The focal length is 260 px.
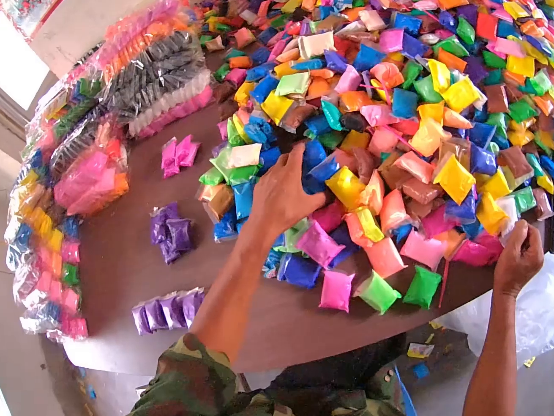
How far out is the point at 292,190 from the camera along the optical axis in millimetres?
374

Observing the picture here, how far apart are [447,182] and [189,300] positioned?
481 mm

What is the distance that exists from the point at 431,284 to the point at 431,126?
0.813 feet

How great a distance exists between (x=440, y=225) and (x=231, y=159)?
14.98 inches

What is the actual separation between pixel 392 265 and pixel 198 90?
1.851ft

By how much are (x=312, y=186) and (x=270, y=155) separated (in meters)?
0.113

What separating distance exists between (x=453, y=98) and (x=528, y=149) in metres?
0.194

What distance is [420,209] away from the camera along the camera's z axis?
1.118 feet

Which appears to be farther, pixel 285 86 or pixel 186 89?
pixel 186 89

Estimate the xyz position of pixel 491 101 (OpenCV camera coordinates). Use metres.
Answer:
(0.370, -0.189, 0.312)

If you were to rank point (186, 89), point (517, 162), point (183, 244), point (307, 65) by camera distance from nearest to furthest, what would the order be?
point (517, 162), point (307, 65), point (183, 244), point (186, 89)

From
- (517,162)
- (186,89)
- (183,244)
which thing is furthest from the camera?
(186,89)

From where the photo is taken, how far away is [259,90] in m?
0.477

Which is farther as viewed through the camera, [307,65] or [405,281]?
[307,65]

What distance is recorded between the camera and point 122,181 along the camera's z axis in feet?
2.041

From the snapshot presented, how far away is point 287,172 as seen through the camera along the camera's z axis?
0.387 metres

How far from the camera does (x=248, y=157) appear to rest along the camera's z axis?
470mm

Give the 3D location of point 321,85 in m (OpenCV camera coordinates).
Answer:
(0.078, -0.229, 0.445)

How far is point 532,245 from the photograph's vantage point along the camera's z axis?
0.245 metres

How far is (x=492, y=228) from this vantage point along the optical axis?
30.6 centimetres

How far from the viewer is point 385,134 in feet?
1.330

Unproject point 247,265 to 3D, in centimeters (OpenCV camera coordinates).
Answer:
(-4.1, 7.6, 34.0)

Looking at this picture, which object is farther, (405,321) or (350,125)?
(350,125)
